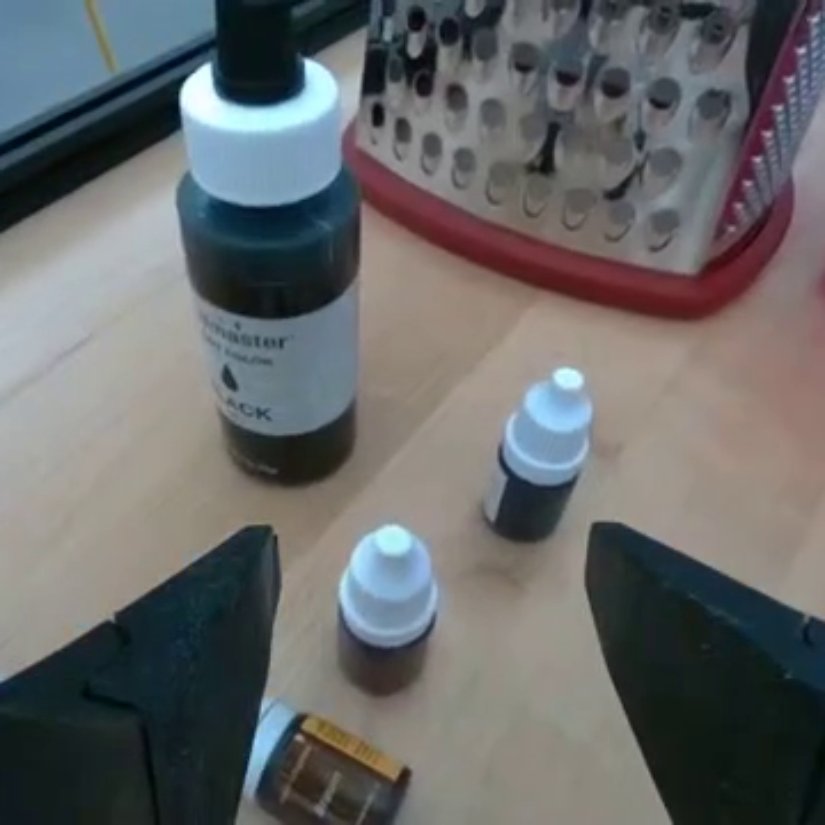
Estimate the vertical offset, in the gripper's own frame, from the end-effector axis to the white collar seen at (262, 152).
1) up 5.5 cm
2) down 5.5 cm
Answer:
1
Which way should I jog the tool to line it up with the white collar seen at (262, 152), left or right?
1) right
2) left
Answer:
2
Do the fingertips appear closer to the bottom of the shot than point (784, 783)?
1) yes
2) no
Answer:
2
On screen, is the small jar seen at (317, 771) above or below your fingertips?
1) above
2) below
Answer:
2
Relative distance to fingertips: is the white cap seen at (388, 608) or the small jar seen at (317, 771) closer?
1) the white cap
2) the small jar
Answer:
1
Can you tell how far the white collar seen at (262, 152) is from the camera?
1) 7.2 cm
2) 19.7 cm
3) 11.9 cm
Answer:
3
